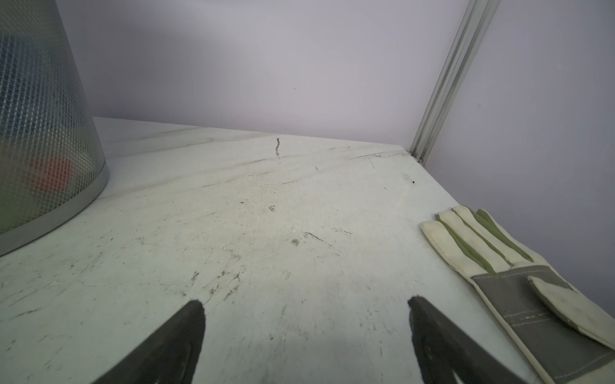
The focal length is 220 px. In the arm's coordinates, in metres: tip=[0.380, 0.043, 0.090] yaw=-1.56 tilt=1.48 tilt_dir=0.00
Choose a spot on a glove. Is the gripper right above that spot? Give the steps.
Glove: pixel (558, 327)
Going straight down, the gripper lands at: (287, 383)
Error right in the image ≈ 0.225 m
Error up in the image ≈ 0.040 m
Image right, in the arm's axes = (cos(yaw), sin(yaw)) = (cos(-1.56), sin(-1.56)) = (0.011, -1.000)
Image up, in the arm's axes = (-sin(yaw), cos(yaw)) = (1.000, 0.011)
Move = error right × image right + error up × image up = 0.225 × (0.011, -1.000) + 0.040 × (1.000, 0.011) = (0.042, -0.225) m
Goal = tip + move = (0.380, 0.043) + (0.042, -0.225) = (0.422, -0.182) m
Distance to move = √(0.042² + (-0.225)²) = 0.229 m
Lined up (within 0.02 m)? 0.229 ≥ 0.02, so no
